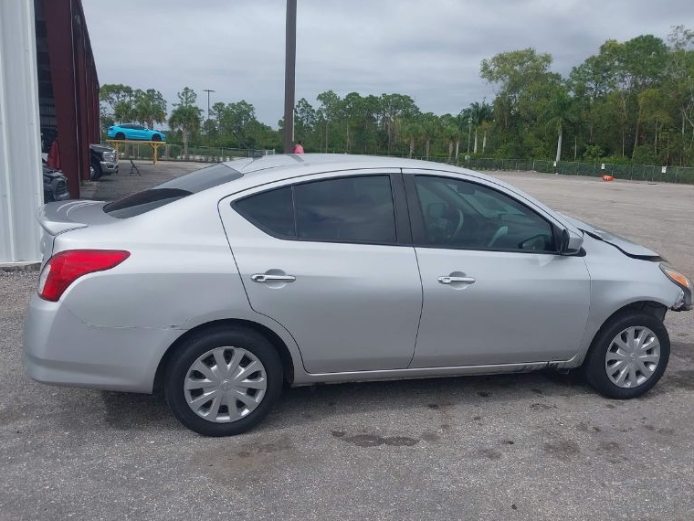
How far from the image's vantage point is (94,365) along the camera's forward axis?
3658mm

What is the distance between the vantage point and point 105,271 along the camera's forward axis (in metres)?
3.59

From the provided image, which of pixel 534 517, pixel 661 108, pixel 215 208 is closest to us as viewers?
pixel 534 517

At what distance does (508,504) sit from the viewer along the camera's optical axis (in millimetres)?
3330

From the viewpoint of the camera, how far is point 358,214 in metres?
4.14

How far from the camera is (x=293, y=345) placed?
12.9 feet

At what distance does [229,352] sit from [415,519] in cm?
141

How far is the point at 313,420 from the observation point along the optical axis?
423cm

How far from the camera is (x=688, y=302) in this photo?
4.79 metres

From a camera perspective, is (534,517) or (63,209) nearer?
(534,517)

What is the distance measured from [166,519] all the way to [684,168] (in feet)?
209

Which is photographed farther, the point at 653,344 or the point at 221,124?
the point at 221,124

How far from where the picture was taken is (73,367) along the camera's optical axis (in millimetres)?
3646

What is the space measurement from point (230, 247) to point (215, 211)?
24 centimetres

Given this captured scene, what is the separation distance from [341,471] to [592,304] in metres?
2.11

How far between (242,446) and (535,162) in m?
74.8

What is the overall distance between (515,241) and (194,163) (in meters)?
46.7

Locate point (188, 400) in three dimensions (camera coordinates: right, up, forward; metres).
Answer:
(-0.92, -0.81, 3.80)

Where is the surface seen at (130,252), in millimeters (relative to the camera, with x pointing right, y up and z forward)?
(-1206, 43, 3646)

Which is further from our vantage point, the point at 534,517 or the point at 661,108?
the point at 661,108

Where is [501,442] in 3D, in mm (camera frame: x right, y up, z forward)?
(950, -1118, 4014)

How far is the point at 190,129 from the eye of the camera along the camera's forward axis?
63.9m

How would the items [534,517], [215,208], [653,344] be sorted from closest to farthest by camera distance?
[534,517]
[215,208]
[653,344]
